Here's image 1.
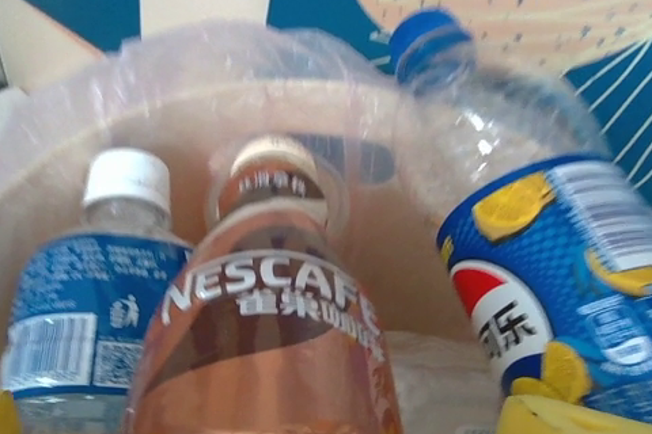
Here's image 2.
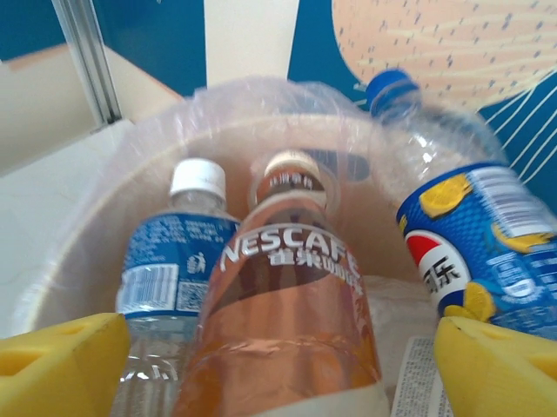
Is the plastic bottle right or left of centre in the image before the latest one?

Right.

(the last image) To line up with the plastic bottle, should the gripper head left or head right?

Right.

